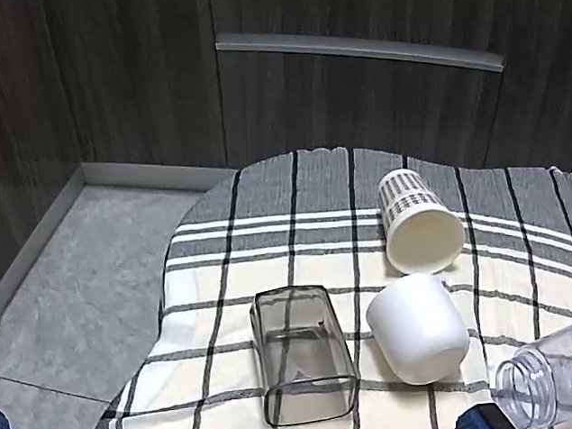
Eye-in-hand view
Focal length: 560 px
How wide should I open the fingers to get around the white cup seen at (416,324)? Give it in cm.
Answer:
6.4 centimetres
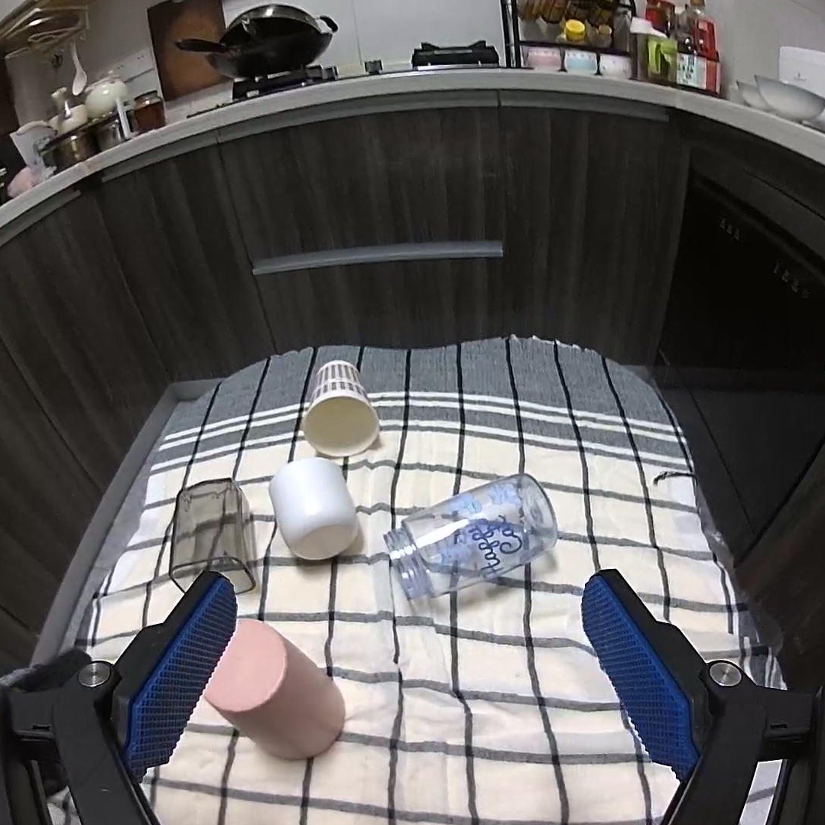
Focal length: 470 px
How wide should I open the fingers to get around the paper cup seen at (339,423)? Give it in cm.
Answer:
7.0 centimetres
